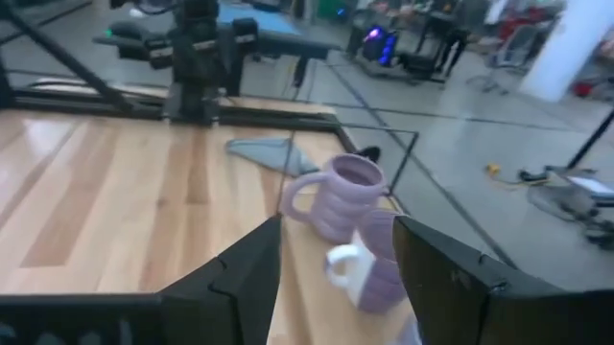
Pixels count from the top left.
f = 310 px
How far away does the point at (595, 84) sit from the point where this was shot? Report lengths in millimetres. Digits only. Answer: 4383
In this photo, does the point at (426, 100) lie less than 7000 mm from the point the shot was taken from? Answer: yes
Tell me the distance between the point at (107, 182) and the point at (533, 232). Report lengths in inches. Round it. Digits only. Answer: 101
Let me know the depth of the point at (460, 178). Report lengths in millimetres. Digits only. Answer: 2606
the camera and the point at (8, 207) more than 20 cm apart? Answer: yes
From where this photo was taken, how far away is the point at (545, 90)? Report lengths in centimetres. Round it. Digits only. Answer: 425
